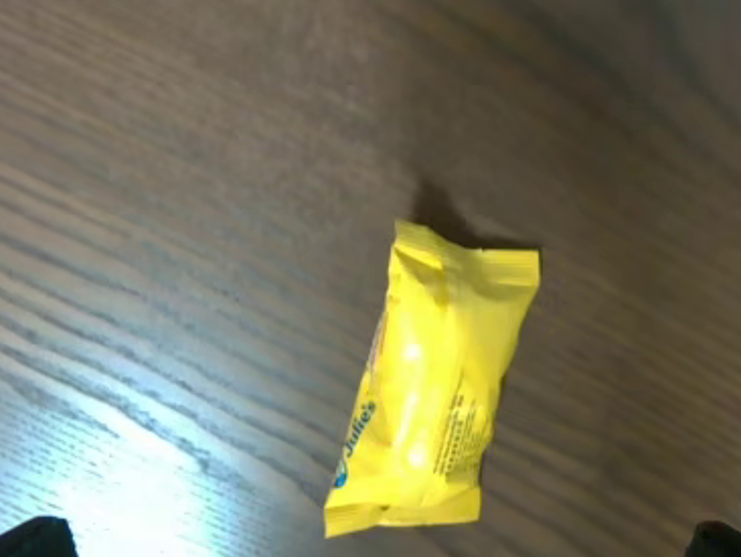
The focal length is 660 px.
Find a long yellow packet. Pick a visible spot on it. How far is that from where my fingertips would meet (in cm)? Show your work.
Where the fingertips would meet: pixel (367, 553), depth ≈ 9.5 cm
Long yellow packet: pixel (460, 290), depth ≈ 23.0 cm
Forward = object depth - fingertip depth = 23.0 - 9.5 = 13.5 cm
Right of the fingertips ≈ 3.1 cm
Down from the fingertips ≈ -4.4 cm
Straight-line distance = √(forward² + right² + down²) = √(13.5² + 3.1² + (-4.4)²) = 14.5 cm
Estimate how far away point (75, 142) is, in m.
0.24
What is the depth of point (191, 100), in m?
0.24
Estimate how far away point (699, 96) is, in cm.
25.7
